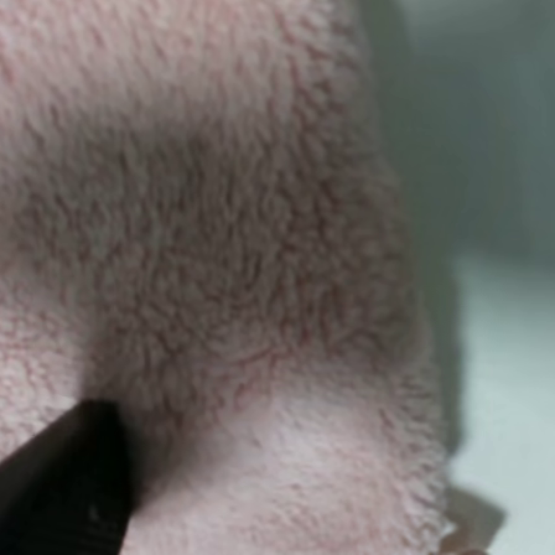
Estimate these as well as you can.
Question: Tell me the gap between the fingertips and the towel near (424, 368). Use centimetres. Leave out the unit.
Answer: 2.4

